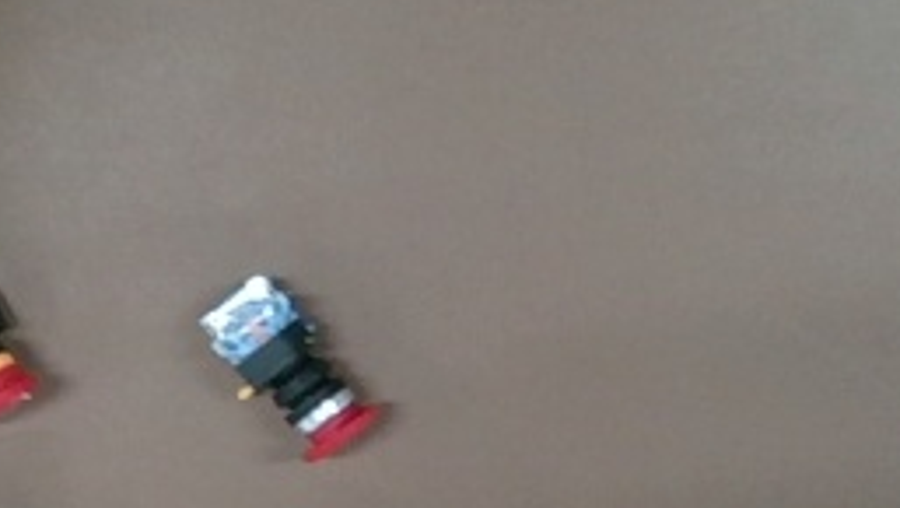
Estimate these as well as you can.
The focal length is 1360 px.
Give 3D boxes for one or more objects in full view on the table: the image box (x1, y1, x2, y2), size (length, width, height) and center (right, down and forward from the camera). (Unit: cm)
- small toy figure: [200, 277, 382, 462], [7.9, 3.8, 3.0], [-6.7, 4.8, 56.8] cm

